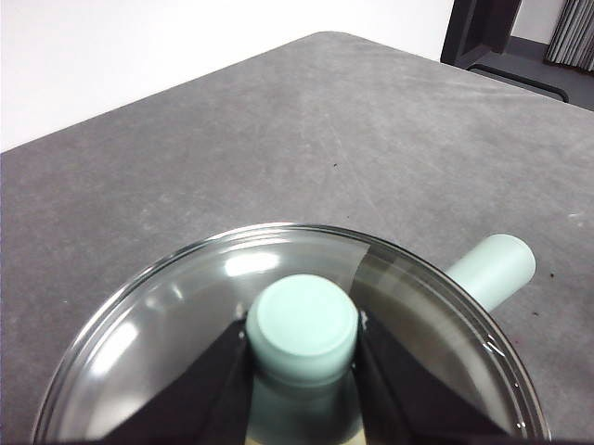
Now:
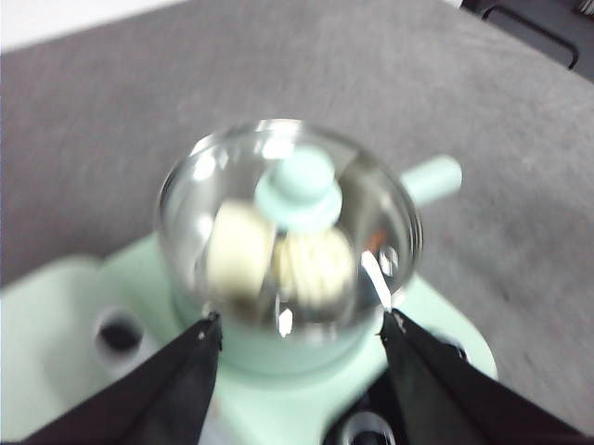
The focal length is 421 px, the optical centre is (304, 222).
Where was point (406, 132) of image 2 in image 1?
[421, 202]
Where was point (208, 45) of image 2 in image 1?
[177, 140]
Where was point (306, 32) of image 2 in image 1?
[286, 111]
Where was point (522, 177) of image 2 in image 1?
[575, 237]
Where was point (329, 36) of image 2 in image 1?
[312, 111]
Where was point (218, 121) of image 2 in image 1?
[192, 224]
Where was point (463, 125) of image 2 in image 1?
[485, 185]
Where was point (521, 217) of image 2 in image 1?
[592, 289]
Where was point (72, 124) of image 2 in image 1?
[9, 256]
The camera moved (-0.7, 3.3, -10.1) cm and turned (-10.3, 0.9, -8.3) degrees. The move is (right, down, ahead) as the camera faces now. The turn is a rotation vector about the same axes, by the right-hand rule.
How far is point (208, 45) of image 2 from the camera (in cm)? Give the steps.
Same point in image 1: (177, 140)
Lens distortion: small
With the camera's turn undone = (177, 140) rotated by (10.3, -0.9, 8.3) degrees = (182, 38)
Disparity in x = 182 - 208 = -26 px
Pixels from centre = 182 - 304 = -122 px
Depth = (focal length * move right - pixels from centre * move ahead) / disparity = (421 * (-0.7) - (-122) * (-10.1)) / (-26) = (-294.7 - 1232.2) / (-26) = -1526.9 / (-26) = 58.7 cm
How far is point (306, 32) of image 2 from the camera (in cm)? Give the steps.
Same point in image 1: (286, 111)
Lens distortion: small
With the camera's turn undone = (286, 111) rotated by (10.3, -0.9, 8.3) degrees = (301, 23)
Disparity in y = 23 - 32 = -9 px, too small to triangulate
Depth ~ 64.3 cm
